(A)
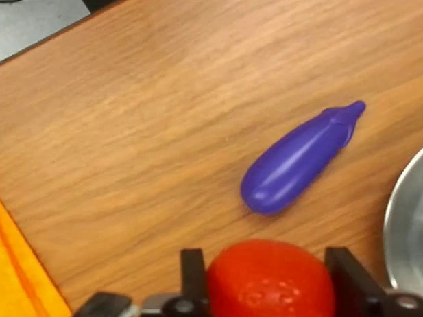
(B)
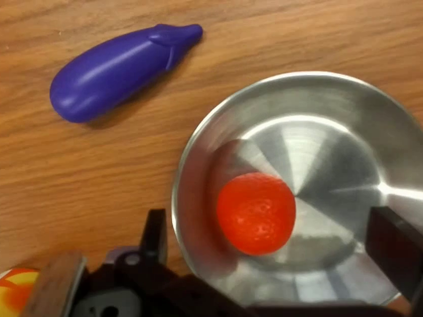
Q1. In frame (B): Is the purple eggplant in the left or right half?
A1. left

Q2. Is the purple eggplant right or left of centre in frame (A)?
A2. right

